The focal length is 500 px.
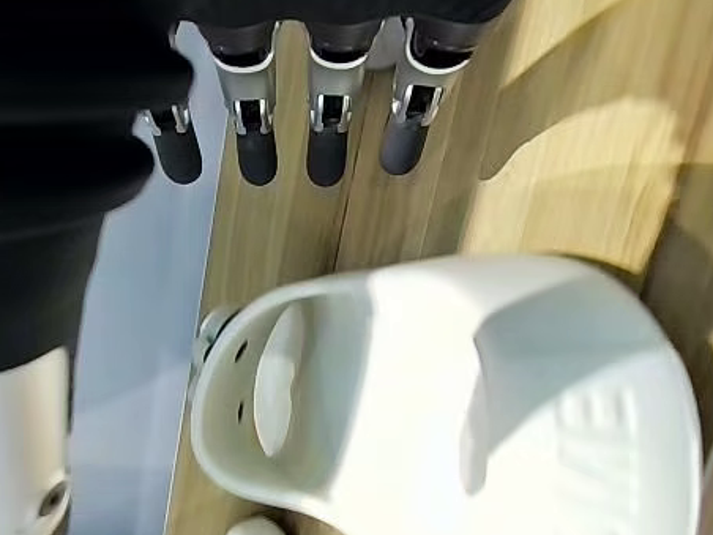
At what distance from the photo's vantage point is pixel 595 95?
15.0cm

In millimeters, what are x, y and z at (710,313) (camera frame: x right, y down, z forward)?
(78, 10, 126)

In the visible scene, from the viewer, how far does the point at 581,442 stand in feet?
0.396

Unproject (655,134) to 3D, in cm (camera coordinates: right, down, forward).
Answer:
(7.3, -3.3, 13.7)

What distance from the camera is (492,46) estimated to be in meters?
0.182

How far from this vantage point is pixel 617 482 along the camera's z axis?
11.9cm

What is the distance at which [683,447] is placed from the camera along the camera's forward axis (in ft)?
0.376

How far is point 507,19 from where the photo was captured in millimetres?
177

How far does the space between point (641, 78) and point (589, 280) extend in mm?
56

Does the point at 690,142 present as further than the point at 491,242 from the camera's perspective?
No

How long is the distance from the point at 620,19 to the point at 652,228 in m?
0.056

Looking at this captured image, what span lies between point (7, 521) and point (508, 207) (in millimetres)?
158

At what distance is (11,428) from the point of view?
59mm

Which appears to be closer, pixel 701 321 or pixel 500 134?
pixel 701 321

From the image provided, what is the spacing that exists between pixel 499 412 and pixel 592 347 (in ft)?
0.086

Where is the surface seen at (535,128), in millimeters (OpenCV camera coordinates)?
(55, -44, 167)

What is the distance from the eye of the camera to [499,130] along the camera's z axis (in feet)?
0.590

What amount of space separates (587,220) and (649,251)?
0.019 m

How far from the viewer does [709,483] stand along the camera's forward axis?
12.6 centimetres

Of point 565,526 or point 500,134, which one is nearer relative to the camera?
point 565,526

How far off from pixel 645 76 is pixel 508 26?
5.4 centimetres
